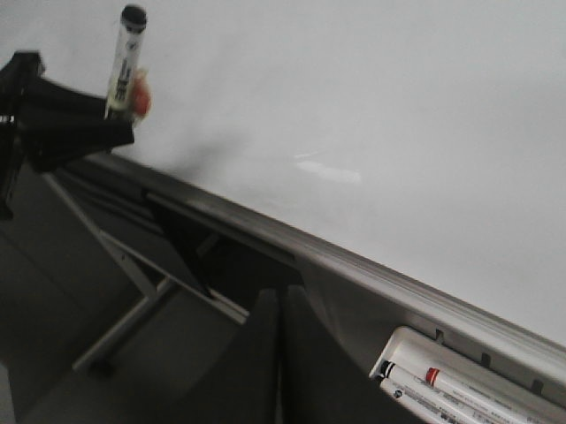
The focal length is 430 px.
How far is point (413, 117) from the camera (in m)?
0.284
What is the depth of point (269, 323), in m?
0.091
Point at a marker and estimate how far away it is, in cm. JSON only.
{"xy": [134, 19], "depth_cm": 24.9}
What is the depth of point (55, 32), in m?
0.572
